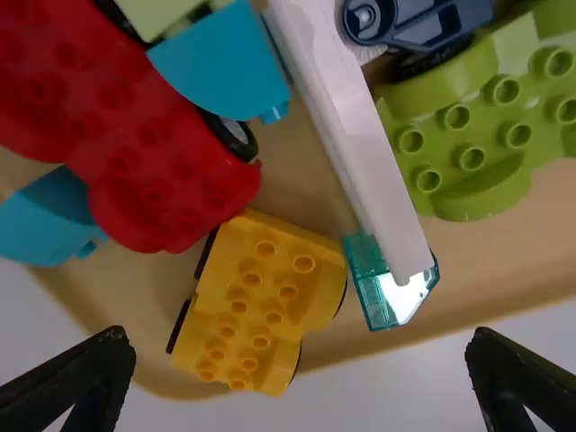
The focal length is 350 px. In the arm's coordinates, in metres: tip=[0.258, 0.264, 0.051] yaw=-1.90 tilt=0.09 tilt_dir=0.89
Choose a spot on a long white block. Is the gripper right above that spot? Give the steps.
Long white block: pixel (360, 153)
Spot straight below the gripper: (308, 241)
Offset right in the picture ≈ 0.017 m
Offset up in the picture ≈ 0.043 m
Picture right, in the arm's axes = (cos(yaw), sin(yaw)) = (cos(-1.90), sin(-1.90)) = (-0.323, -0.946)
Picture up, in the arm's axes = (-sin(yaw), cos(yaw)) = (0.946, -0.323)
Move = offset right * picture right + offset up * picture up = 0.017 * (-0.323, -0.946) + 0.043 * (0.946, -0.323) = (0.035, -0.030) m
New position = tip + move = (0.258, 0.264) + (0.035, -0.030) = (0.293, 0.234) m
Length of the move = sqrt(0.035^2 + (-0.030)^2) = 0.046 m
Lined up (within 0.02 m)? 0.046 >= 0.02, so no
